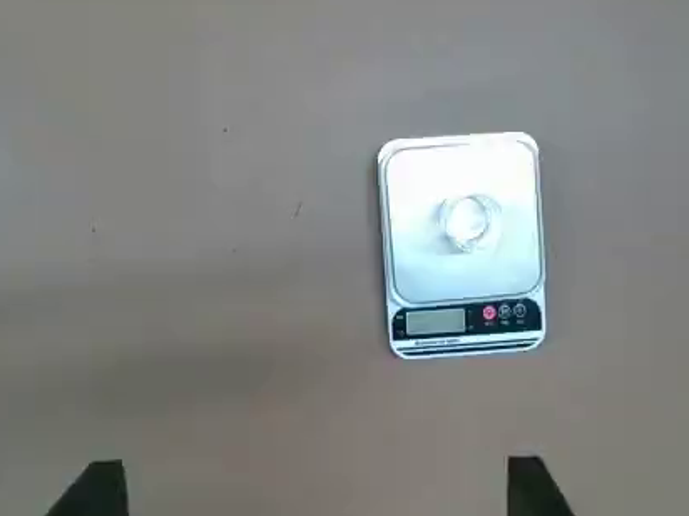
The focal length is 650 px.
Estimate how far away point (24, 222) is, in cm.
60.1
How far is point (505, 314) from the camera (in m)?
0.602
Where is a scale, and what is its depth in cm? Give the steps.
Position in the image: (459, 197)
Edge pixels: (456, 137), (469, 352)
Apparent span = sqrt((469 - 456)**2 + (352 - 137)**2) = 215 px
Real span ~ 20.0 cm
Depth = focal length * real span / apparent span = 650 * 20.0 / 215 = 60.5 cm
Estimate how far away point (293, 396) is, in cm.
62.3
